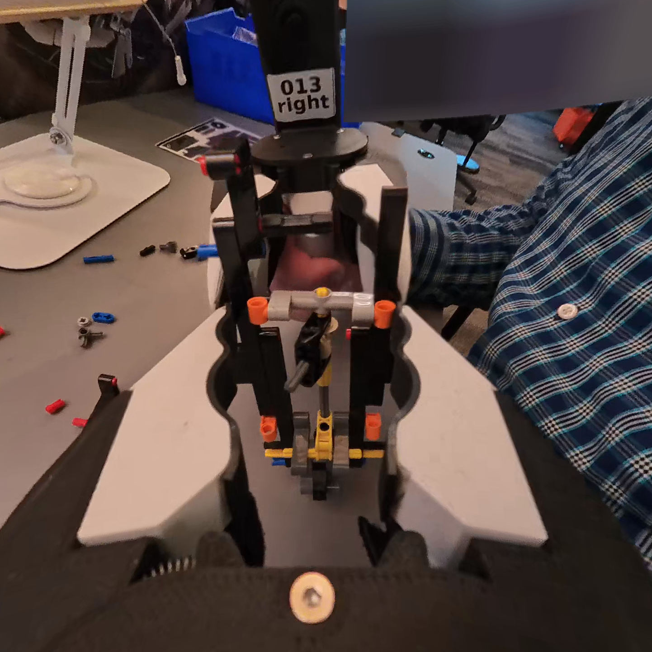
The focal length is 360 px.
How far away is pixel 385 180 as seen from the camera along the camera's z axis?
195 millimetres

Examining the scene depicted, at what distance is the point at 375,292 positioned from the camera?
0.139 metres

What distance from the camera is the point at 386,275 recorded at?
135 millimetres

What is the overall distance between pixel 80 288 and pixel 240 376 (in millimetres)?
230

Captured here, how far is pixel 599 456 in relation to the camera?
18.2 centimetres

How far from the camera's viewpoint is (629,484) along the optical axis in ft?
0.553

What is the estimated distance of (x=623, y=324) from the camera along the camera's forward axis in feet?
0.680

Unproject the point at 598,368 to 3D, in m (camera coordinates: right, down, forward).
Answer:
(0.148, 0.024, 0.202)

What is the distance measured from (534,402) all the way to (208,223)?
357 millimetres

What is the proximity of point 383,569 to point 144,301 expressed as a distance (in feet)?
1.027

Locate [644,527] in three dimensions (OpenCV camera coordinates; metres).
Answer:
(0.148, 0.094, 0.170)

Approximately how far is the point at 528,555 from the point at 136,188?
0.474 meters

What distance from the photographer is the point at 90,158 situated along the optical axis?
433 mm

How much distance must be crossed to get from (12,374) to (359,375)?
0.243m

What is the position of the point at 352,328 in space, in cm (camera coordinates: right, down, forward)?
(1.0, 0.1, 14.3)

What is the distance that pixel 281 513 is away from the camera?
22.1cm

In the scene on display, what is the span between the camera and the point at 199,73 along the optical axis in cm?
60.2

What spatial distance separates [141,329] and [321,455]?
0.641 ft
